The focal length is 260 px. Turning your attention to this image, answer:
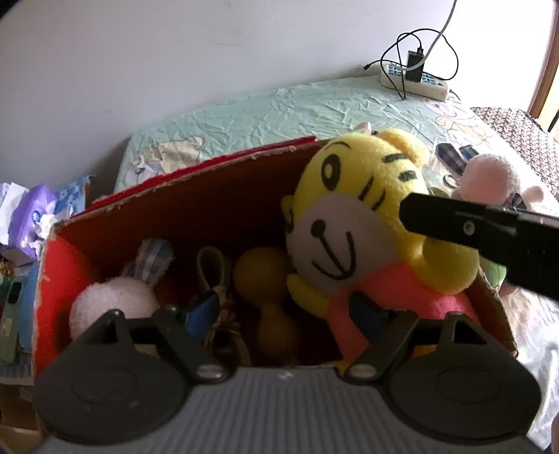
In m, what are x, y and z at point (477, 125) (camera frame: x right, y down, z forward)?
(0.408, -0.228, 0.414)

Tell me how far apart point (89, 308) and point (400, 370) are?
0.170 meters

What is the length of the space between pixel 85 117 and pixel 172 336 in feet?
1.889

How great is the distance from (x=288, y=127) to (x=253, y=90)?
17.3cm

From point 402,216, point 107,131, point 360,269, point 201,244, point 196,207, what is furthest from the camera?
point 107,131

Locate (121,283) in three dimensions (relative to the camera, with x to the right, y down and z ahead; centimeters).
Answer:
(-11.8, 3.7, 15.5)

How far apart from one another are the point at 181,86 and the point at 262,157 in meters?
0.408

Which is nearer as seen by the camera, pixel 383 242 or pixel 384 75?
pixel 383 242

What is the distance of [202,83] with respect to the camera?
17.73 inches

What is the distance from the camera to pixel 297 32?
0.419 meters

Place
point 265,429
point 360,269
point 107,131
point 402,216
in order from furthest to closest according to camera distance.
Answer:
point 107,131 > point 360,269 > point 402,216 > point 265,429

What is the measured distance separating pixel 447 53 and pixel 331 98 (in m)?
0.459

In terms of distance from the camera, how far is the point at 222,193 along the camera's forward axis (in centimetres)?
19.3

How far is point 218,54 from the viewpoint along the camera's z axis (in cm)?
41.3

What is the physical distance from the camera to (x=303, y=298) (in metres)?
0.174

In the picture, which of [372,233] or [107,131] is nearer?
[372,233]

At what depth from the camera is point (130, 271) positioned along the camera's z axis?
0.195 meters

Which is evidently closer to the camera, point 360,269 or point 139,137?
point 360,269

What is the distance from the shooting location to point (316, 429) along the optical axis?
0.135 ft

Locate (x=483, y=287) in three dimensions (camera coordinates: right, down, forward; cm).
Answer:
(10.8, 3.1, 11.1)

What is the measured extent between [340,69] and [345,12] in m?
0.149

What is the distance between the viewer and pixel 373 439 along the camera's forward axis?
0.037 m

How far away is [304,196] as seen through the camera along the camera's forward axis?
158 mm
